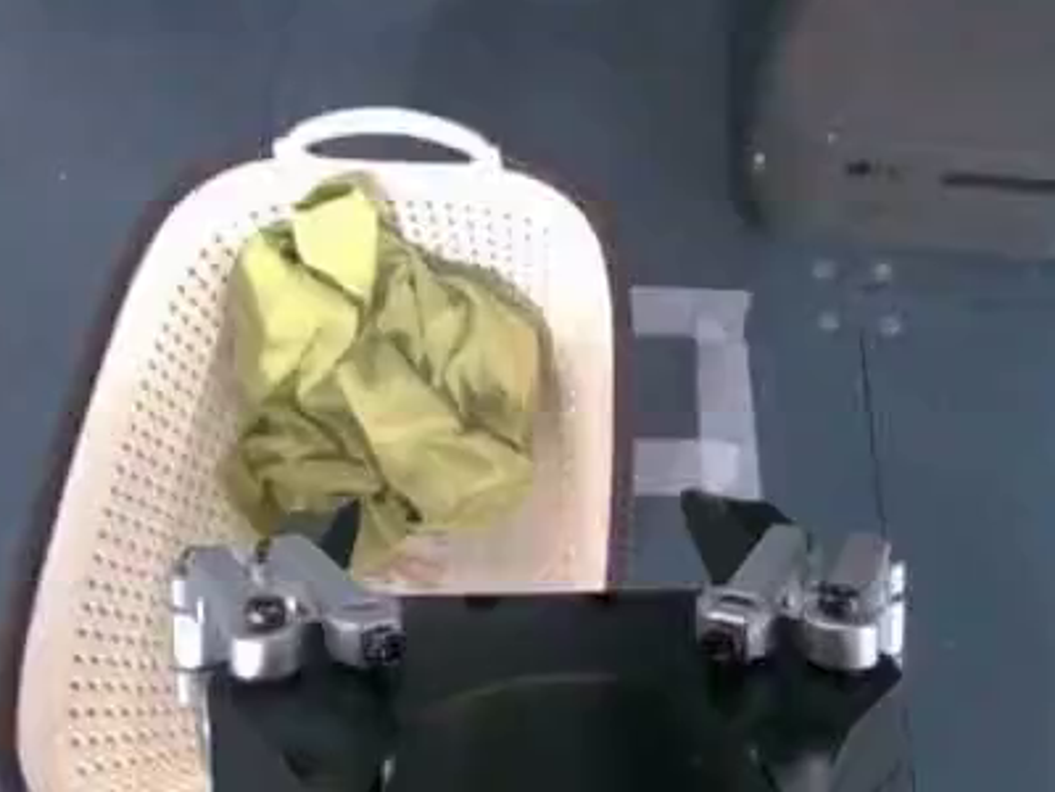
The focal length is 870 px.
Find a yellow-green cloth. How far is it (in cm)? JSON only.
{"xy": [389, 341], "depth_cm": 56.7}
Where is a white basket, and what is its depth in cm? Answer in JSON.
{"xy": [106, 735], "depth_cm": 44.8}
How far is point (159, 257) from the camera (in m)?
0.489
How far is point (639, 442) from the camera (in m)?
0.636
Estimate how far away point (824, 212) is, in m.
0.651
